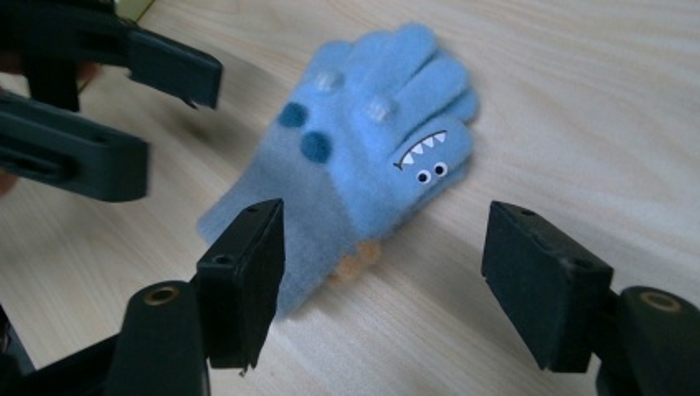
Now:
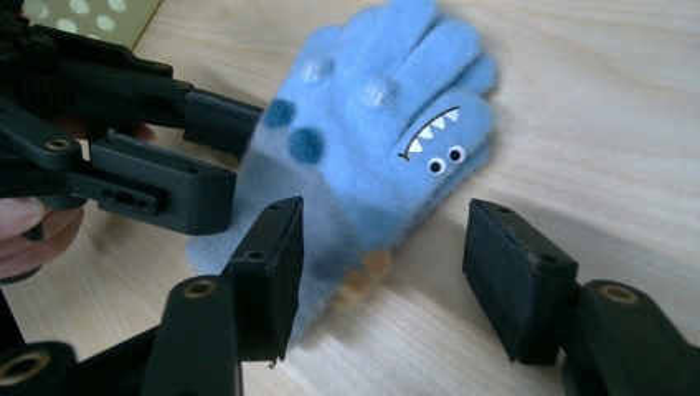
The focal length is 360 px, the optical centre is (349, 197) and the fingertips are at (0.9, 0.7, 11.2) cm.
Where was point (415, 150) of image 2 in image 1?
[407, 162]
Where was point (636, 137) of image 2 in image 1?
[575, 172]
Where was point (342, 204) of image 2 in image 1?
[344, 200]
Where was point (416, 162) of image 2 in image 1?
[408, 172]
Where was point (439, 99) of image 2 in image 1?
[431, 122]
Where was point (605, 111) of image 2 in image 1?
[555, 148]
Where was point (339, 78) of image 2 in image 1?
[348, 91]
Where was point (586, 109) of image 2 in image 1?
[542, 145]
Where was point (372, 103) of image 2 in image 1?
[375, 118]
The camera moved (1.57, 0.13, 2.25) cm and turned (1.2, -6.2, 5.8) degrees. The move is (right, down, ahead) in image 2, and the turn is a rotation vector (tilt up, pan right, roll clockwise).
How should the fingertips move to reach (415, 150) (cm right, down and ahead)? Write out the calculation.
In image 1: (407, 162)
Lens distortion: small
Corrected for the turn = (407, 162) rotated by (-1.2, 6.2, -5.8) degrees = (444, 161)
Shift in x = 444 - 415 = 29 px
Pixels from centre = 444 - 349 = 95 px
Depth = (focal length * move right - pixels from centre * move ahead) / shift = (360 * 1.57 - 95 * 2.25) / 29 = (565.2 - 213.75) / 29 = 351.45 / 29 = 12.1 cm
Right of the camera = (x - centre x) * depth / focal length = (415 - 349) * 12.1 / 360 = 2.2 cm
Down from the camera = (y - centre y) * depth / focal length = (150 - 197) * 12.1 / 360 = -1.6 cm
From the fingertips = (right, down, depth) - fingertips = (2.2, -1.6, 12.1) - (0.9, 0.7, 11.2) = (1.3, -2.3, 0.9) cm
Would the fingertips close on that exact spot? no
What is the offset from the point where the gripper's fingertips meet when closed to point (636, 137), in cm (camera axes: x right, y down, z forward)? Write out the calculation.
In image 1: (575, 172)
Lens distortion: small
Corrected for the turn = (575, 172) rotated by (-1.2, 6.2, -5.8) degrees = (629, 151)
Shift in y = 151 - 137 = 14 px
Pixels from centre = 151 - 197 = -46 px
Depth = (focal length * move down - pixels from centre * move ahead) / shift = (360 * 0.13 - (-46) * 2.25) / 14 = (46.8 - (-103.5)) / 14 = 150.3 / 14 = 10.7 cm
Right of the camera = (x - centre x) * depth / focal length = (636 - 349) * 10.7 / 360 = 8.5 cm
Down from the camera = (y - centre y) * depth / focal length = (137 - 197) * 10.7 / 360 = -1.8 cm
From the fingertips = (right, down, depth) - fingertips = (8.5, -1.8, 10.7) - (0.9, 0.7, 11.2) = (7.6, -2.5, -0.5) cm
Would the fingertips close on that exact spot? no
